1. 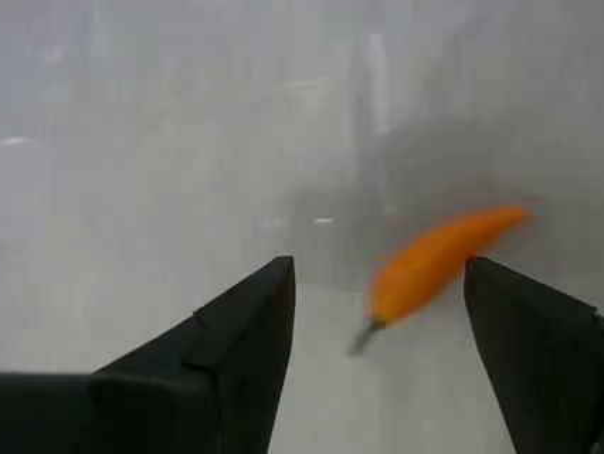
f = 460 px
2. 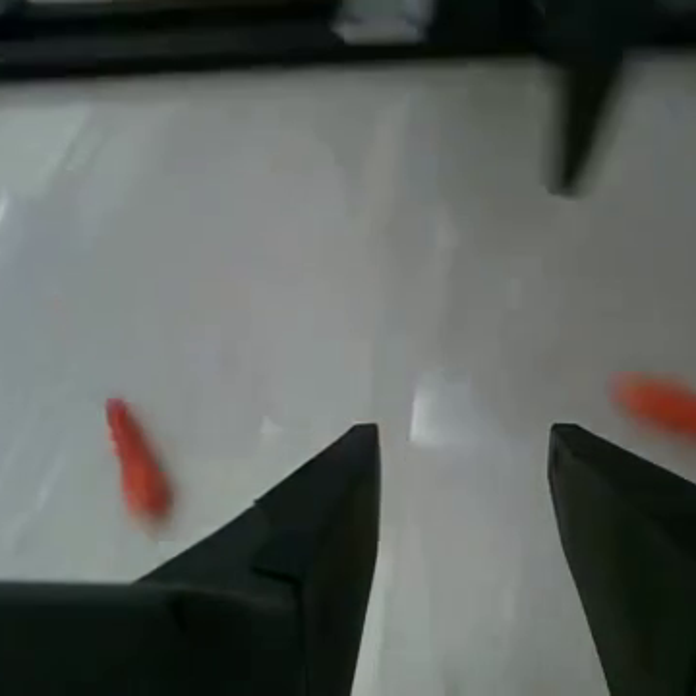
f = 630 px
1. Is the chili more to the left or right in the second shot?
left
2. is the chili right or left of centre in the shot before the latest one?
right
